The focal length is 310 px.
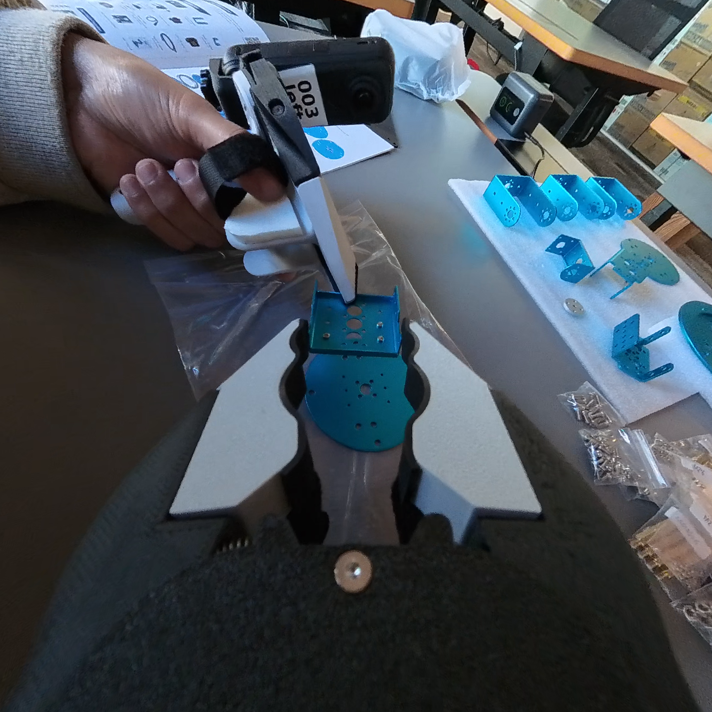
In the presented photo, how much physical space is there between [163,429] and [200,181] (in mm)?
140

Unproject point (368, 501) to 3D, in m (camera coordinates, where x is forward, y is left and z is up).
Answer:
(0.172, -0.007, -0.081)

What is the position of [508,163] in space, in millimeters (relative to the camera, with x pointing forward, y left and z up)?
(450, -222, 280)

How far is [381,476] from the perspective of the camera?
18.1 cm

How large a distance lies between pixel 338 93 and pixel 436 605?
0.904 feet

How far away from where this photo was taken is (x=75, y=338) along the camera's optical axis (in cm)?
17.8

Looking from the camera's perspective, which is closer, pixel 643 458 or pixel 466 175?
pixel 643 458

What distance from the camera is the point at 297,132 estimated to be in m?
0.158

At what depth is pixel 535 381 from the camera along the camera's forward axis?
0.248 meters

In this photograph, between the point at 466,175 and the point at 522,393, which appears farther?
the point at 466,175

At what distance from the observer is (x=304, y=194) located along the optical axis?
16.0cm

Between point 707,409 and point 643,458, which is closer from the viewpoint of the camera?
point 643,458

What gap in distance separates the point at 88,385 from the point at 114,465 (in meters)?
0.047

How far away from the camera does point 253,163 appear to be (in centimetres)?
15.7

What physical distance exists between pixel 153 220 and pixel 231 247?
0.055 meters

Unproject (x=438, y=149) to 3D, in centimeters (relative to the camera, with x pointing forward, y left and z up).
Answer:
(41.5, -11.0, 27.5)

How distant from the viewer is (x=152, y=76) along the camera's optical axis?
0.166 metres

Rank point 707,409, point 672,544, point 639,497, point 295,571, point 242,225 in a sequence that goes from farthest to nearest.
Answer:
point 707,409
point 639,497
point 672,544
point 242,225
point 295,571

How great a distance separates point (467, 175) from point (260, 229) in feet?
1.136

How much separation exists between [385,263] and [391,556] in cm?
24.5

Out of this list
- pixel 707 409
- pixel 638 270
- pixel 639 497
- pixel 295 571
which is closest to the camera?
pixel 295 571

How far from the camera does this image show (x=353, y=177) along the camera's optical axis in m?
0.332

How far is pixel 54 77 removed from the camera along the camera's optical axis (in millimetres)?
160
